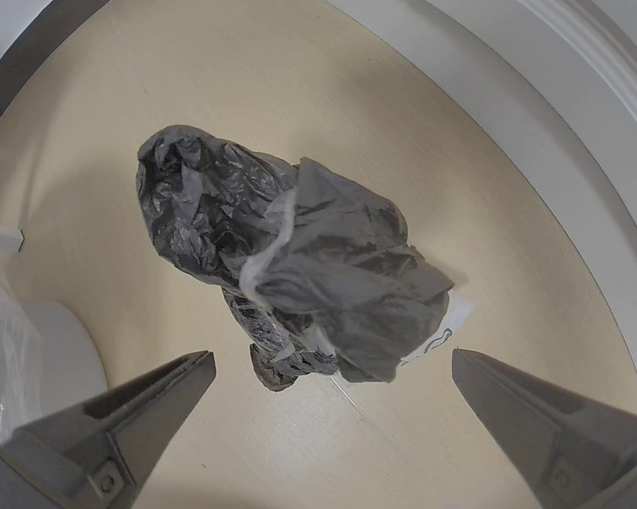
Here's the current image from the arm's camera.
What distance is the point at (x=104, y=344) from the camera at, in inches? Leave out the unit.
8.8
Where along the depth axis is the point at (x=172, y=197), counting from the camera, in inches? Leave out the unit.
2.7
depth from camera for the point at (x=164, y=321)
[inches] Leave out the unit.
8.7
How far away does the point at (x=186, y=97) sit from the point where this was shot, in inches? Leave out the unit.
9.6
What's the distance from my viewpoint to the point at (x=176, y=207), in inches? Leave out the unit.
2.8
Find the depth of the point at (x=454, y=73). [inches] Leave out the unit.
7.4
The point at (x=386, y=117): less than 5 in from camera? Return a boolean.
False
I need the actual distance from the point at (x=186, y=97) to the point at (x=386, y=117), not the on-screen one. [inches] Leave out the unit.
8.8
